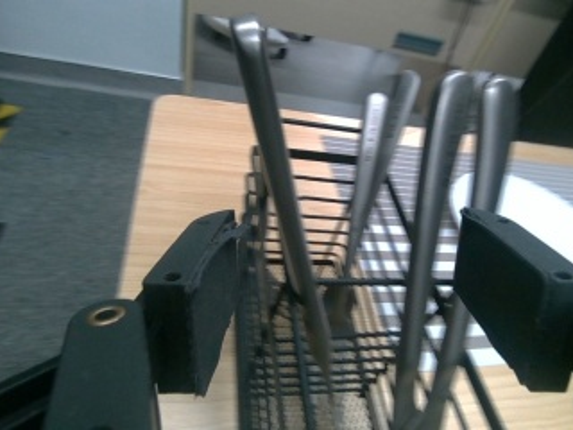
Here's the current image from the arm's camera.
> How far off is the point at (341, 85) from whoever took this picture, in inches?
77.7 inches.
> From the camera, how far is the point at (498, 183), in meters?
0.136 meters.
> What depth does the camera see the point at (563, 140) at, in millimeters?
1508 millimeters.
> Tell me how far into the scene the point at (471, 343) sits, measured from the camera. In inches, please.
12.3 inches.
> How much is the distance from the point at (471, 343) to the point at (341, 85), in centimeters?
183.7 centimeters.
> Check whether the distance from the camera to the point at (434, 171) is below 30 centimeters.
Yep.
